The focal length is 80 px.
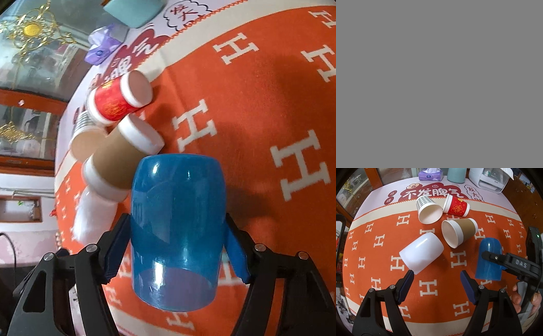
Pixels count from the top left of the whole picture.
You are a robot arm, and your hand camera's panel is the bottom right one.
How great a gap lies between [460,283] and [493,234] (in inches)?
8.52

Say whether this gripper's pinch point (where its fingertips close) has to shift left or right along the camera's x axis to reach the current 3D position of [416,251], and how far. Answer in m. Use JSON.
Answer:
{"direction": "left", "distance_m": 0.045}

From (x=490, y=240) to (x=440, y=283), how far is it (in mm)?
167

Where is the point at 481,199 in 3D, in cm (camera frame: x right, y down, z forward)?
(22.6, -25.8, 30.9)

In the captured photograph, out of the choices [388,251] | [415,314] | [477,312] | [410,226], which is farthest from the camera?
[410,226]

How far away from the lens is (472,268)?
0.210 m

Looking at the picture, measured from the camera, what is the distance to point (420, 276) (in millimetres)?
199

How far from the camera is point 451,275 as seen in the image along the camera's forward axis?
0.666 ft

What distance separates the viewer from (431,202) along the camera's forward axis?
0.189 metres

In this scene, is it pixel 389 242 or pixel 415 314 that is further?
pixel 389 242

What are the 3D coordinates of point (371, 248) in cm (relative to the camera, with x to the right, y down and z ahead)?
(-23.8, -0.1, 21.4)

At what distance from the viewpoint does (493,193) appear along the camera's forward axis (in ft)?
1.182

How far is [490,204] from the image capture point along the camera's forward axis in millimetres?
304

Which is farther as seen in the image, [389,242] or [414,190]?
[414,190]

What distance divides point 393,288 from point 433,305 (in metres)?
0.161

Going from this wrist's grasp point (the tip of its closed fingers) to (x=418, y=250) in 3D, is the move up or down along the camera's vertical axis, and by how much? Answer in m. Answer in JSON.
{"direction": "up", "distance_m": 0.032}

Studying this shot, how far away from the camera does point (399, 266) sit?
20.3 cm

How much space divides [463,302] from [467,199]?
1.302 feet

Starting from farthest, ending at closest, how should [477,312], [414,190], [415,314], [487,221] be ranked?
[414,190] > [487,221] > [415,314] > [477,312]

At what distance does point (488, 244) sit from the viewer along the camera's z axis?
0.535 feet

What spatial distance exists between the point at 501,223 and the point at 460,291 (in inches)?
13.52

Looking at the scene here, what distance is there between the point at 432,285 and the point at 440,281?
0.94 inches

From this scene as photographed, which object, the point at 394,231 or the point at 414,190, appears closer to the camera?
the point at 394,231

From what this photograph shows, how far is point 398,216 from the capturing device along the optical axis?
25.4 centimetres

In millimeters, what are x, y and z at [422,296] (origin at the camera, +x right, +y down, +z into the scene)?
(-42, 126, 184)

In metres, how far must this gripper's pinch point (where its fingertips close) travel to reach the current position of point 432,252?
0.054

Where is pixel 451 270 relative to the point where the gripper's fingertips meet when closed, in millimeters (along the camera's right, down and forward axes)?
(37, 21, 76)
